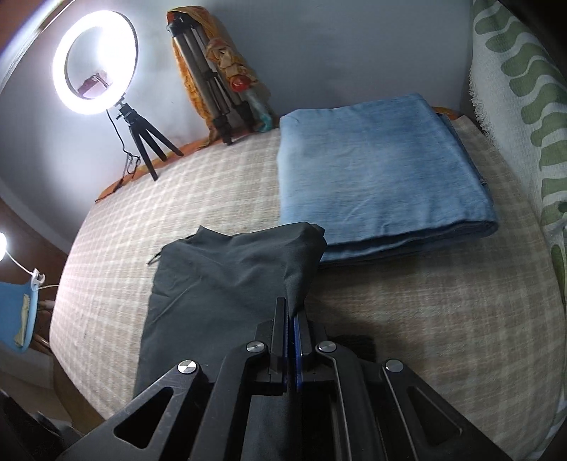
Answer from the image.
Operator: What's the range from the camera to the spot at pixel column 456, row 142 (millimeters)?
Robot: About 190 mm
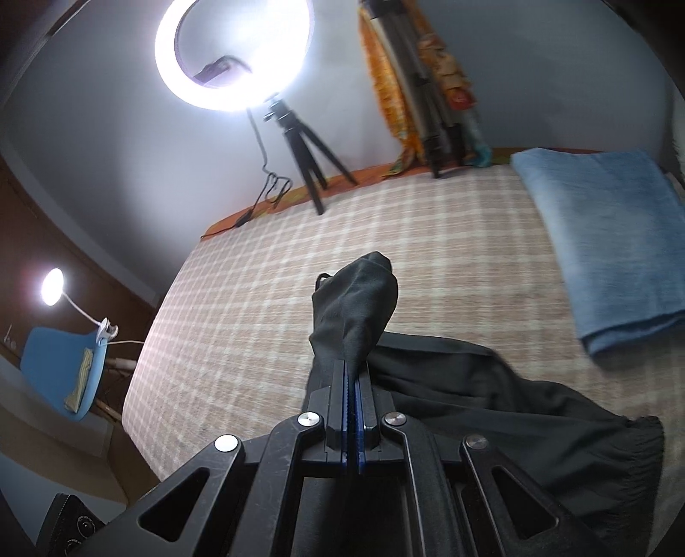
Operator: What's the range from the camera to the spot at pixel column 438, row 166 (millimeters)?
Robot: About 344 mm
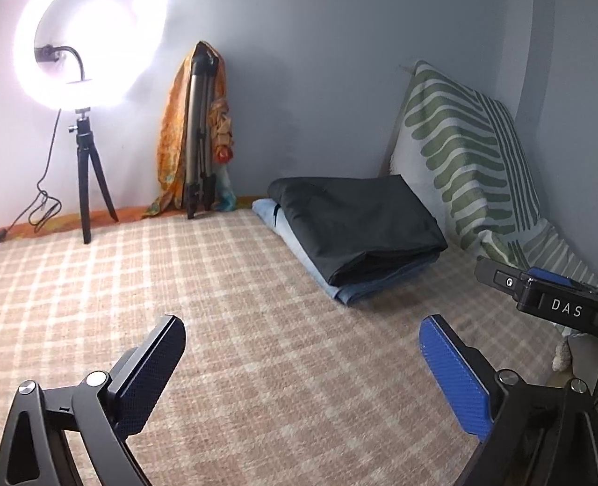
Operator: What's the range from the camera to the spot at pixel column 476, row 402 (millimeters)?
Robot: About 61 mm
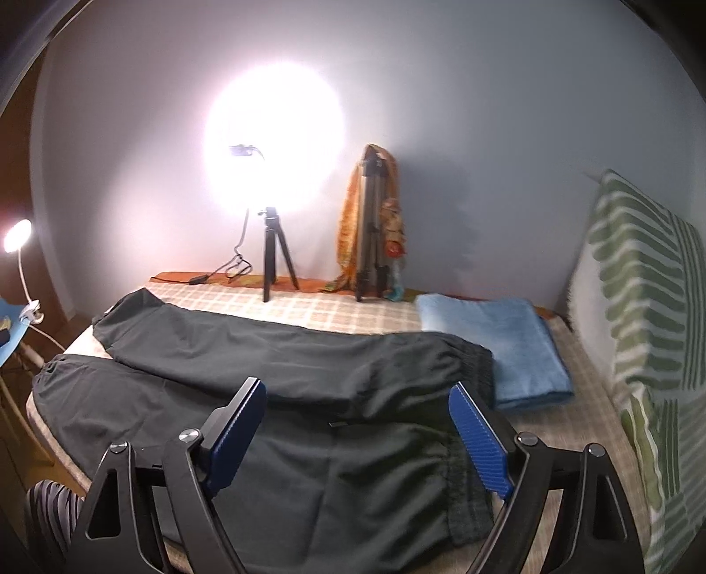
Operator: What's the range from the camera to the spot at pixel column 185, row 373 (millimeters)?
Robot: About 355 mm
